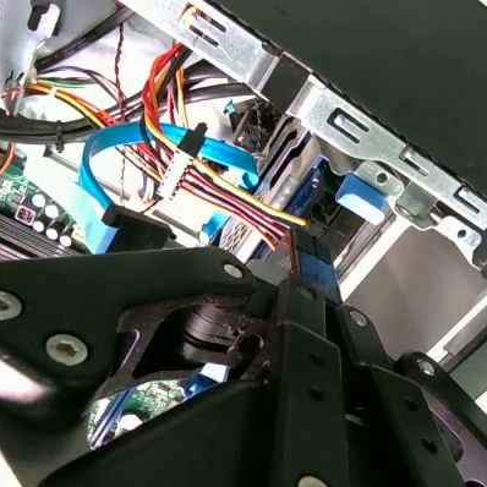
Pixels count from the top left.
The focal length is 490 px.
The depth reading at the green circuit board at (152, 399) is 39.6 cm.
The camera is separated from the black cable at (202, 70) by 21.8 cm.
